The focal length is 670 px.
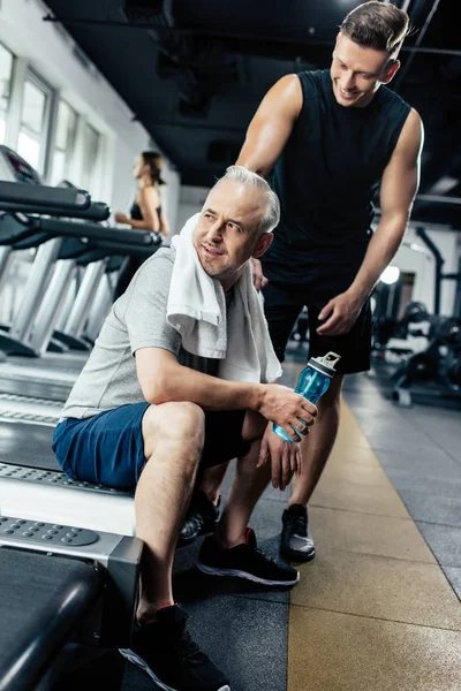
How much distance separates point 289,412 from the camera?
139 cm

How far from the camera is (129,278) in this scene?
4020mm

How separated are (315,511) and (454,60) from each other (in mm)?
4768

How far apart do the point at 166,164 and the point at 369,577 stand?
1129 centimetres

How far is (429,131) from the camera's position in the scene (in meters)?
8.21

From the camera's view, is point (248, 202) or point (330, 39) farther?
point (330, 39)

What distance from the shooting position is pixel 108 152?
8.88 meters

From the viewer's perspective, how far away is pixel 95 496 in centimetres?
139

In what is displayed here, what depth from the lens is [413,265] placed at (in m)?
15.1

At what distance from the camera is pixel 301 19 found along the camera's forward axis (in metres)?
5.97

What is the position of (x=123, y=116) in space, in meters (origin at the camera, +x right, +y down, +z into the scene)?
(-1.45, -3.12, 9.17)

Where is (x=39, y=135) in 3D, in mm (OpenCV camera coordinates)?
(-1958, -2159, 6910)

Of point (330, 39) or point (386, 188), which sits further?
point (330, 39)

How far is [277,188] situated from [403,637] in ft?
4.12

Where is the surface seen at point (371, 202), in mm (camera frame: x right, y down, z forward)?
(424, -431, 2020)

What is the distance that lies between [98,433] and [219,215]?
20.5 inches

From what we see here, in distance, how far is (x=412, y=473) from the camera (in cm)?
332

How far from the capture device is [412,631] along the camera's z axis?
5.15ft

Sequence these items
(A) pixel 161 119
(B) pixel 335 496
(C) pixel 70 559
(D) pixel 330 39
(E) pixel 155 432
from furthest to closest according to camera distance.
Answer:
(A) pixel 161 119 > (D) pixel 330 39 > (B) pixel 335 496 > (E) pixel 155 432 > (C) pixel 70 559

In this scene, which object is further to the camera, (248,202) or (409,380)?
(409,380)

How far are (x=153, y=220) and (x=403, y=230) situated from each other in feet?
9.76

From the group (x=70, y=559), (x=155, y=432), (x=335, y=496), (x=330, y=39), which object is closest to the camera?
(x=70, y=559)

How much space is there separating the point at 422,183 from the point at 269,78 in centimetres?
409
